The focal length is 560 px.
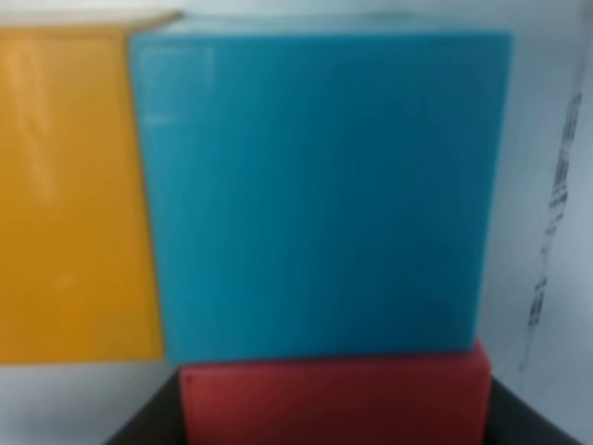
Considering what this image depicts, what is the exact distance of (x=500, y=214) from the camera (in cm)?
12.6

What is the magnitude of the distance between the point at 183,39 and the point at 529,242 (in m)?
0.096

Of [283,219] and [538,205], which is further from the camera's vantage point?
[538,205]

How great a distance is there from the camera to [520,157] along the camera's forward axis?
0.396 feet

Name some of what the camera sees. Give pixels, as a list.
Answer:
- red cube (335, 401)

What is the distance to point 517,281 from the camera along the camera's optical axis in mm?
134

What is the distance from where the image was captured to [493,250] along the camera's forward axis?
0.425ft

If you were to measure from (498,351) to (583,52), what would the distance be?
0.239 feet

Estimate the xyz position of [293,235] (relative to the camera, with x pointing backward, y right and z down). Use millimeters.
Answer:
(-76, 0, 1)

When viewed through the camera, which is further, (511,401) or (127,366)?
(127,366)

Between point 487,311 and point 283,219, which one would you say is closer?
point 283,219

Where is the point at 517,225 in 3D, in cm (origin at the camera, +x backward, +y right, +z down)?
(-12.7, 5.1, 0.0)

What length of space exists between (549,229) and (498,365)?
0.126 feet

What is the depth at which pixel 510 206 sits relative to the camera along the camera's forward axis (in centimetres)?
12.5

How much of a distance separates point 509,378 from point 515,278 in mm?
30

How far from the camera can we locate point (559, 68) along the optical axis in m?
0.113

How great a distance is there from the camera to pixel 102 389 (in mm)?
103

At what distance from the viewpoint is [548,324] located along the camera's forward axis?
0.459 feet
